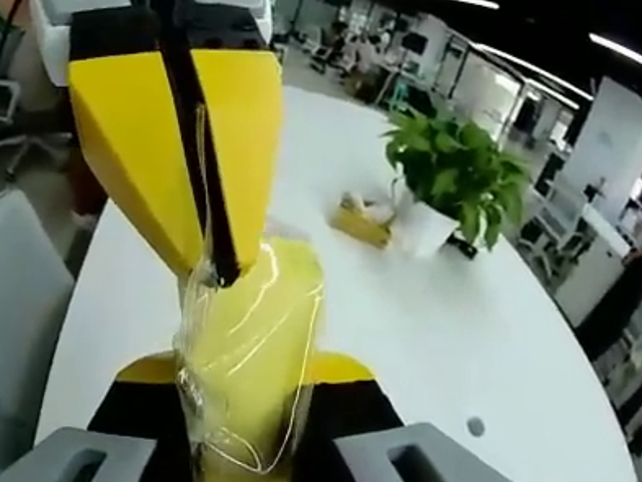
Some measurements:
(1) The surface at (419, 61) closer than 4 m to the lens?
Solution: no
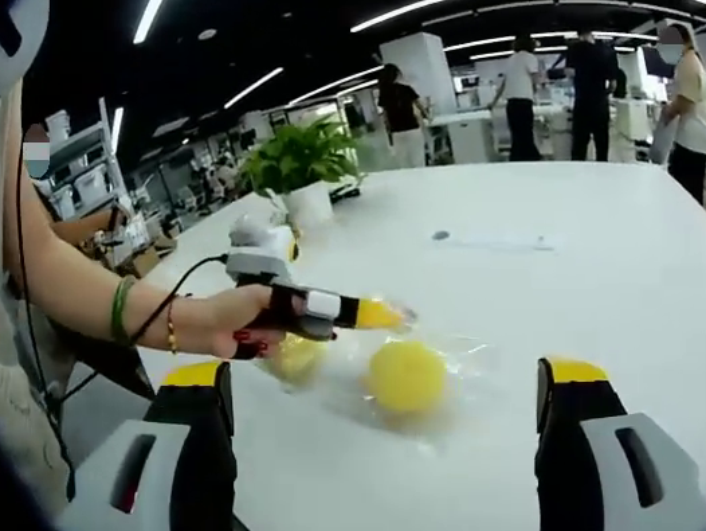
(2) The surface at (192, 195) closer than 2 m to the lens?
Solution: no
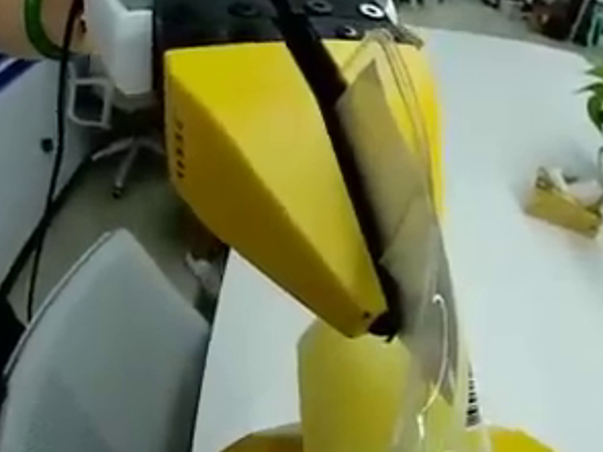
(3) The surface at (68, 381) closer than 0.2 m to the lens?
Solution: no
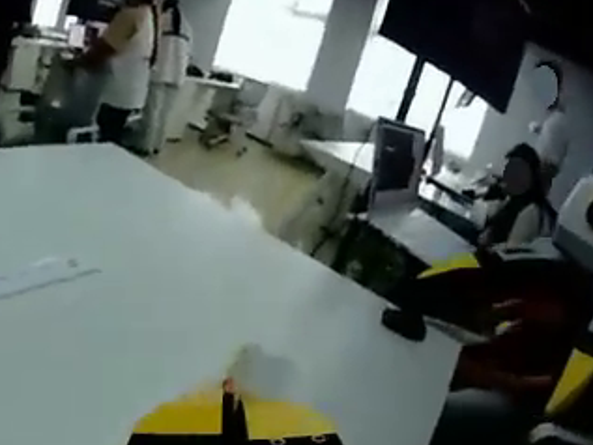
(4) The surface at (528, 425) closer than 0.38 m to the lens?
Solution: no
